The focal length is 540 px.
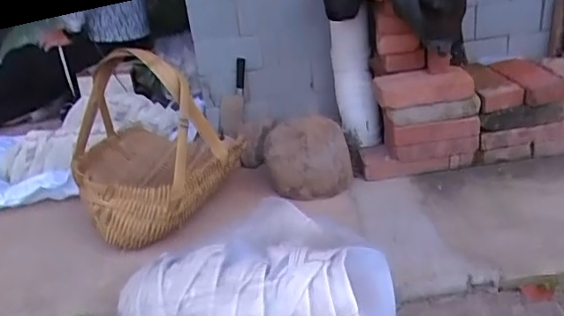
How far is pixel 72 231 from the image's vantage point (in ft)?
4.421

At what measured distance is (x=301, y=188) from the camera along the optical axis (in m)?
1.414

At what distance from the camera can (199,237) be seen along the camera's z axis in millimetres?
1339

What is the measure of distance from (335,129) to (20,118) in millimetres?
1309

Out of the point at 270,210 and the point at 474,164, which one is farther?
the point at 474,164

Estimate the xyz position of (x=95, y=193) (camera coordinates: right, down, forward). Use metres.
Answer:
(-0.439, 0.084, 1.272)

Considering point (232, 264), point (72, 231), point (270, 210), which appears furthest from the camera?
point (72, 231)

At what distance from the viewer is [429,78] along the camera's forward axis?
136.8 cm

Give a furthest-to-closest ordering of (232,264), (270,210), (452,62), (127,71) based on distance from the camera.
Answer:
1. (127,71)
2. (452,62)
3. (270,210)
4. (232,264)

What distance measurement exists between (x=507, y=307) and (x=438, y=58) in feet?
2.119

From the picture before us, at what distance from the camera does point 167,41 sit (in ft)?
6.086

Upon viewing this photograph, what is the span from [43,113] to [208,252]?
4.761 ft

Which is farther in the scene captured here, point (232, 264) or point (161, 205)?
point (161, 205)

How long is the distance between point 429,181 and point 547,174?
1.048 ft

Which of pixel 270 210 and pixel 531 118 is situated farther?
pixel 531 118

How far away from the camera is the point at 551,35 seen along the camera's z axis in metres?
1.652

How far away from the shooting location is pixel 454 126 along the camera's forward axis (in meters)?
1.469

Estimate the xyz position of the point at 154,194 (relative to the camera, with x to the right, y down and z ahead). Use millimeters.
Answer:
(-288, 83, 1222)

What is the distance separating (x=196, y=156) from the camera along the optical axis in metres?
1.499

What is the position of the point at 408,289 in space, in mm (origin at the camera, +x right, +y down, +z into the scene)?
(267, 277, 1142)

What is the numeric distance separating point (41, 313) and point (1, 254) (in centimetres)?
26.4

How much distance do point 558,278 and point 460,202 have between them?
34.2cm

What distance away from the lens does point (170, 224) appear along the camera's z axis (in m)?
1.276
